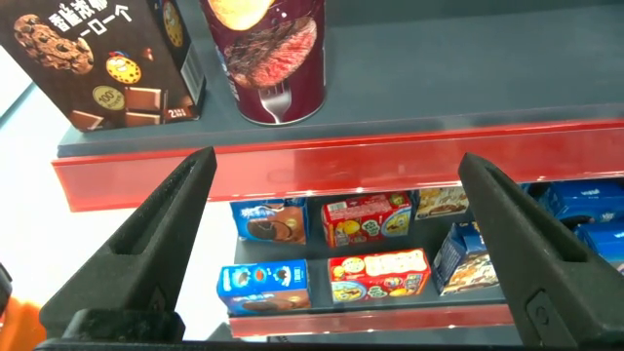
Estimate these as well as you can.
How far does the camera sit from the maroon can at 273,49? 6.9 inches
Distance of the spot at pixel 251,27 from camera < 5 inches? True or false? false
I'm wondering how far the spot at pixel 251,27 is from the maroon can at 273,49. 0.6 inches
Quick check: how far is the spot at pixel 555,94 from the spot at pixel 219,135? 9.1 inches
